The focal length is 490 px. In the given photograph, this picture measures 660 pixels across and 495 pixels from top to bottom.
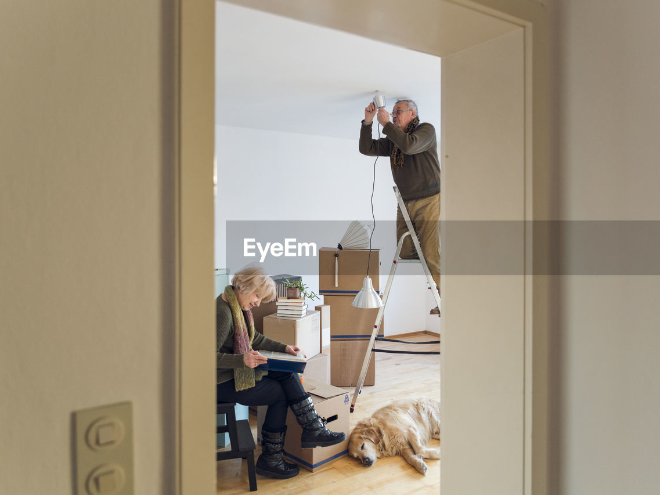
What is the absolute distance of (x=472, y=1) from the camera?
1.06 m

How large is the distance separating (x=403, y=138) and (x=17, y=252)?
2546 mm

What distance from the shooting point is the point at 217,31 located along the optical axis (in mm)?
2628

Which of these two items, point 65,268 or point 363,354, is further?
point 363,354

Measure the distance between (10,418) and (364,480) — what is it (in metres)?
2.42

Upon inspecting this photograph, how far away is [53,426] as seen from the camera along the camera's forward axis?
2.17 ft

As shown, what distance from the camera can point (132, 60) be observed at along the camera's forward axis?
710mm

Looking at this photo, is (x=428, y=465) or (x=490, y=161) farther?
(x=428, y=465)

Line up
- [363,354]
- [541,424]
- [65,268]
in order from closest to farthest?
[65,268], [541,424], [363,354]

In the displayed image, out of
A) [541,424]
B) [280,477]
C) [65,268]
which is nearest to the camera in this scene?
[65,268]

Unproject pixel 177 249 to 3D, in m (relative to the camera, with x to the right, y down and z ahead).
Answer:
(-0.22, 0.00, 0.72)

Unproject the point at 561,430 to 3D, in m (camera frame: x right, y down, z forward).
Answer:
(0.60, 0.48, 1.27)

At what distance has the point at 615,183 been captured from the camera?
114 cm

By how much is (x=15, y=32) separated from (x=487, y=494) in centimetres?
141

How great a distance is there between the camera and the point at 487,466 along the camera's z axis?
4.30 feet

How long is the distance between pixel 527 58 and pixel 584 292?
596 mm

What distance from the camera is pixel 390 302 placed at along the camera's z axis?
6.20 m

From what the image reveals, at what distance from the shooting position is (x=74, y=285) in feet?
2.21

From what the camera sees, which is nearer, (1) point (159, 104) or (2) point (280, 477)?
(1) point (159, 104)

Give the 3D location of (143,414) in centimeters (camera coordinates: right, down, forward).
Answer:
(-27, 24, 72)

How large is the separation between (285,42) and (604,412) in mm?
2444

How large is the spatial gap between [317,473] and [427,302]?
4071mm

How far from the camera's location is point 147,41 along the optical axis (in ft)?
2.37
